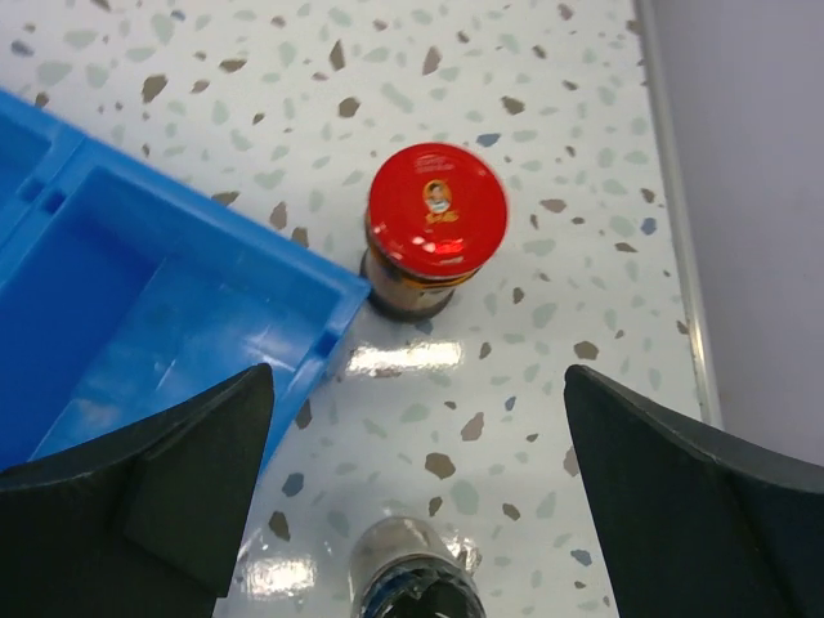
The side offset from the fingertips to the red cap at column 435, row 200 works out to seven millimetres to the right.
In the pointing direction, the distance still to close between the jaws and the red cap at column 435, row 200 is one hundred five millimetres.
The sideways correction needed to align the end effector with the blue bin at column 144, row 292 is one hundred eighty-one millimetres to the left.
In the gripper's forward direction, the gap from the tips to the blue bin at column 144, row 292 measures one hundred forty-one millimetres.
